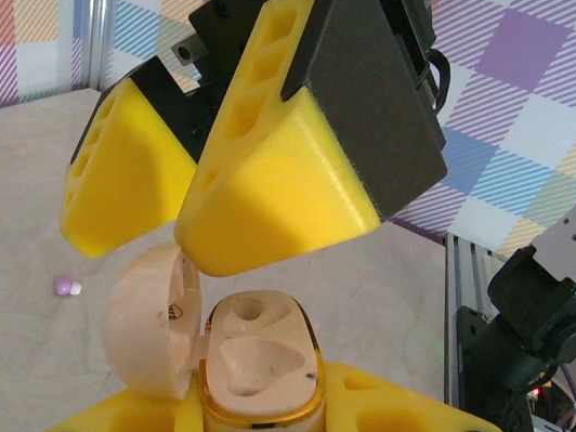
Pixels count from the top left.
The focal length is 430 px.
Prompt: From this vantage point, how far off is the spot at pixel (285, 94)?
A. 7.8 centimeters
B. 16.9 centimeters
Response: A.

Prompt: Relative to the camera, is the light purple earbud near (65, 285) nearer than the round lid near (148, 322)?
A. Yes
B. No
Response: B.

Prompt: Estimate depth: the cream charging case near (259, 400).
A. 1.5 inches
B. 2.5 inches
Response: B.

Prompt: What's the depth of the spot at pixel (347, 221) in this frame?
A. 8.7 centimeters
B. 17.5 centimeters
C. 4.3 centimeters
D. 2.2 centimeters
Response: A.

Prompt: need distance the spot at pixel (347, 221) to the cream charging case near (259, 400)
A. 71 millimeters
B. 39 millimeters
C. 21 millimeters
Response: B.

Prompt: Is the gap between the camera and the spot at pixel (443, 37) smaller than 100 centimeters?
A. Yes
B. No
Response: A.

